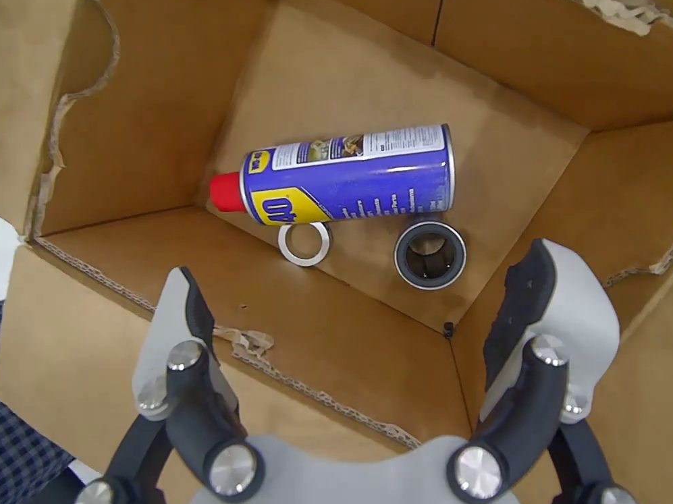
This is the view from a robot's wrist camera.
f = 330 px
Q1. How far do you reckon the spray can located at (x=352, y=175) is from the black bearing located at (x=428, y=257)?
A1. around 0.090 metres

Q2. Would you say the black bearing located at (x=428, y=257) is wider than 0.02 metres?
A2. yep

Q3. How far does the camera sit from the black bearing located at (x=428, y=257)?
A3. around 0.260 metres

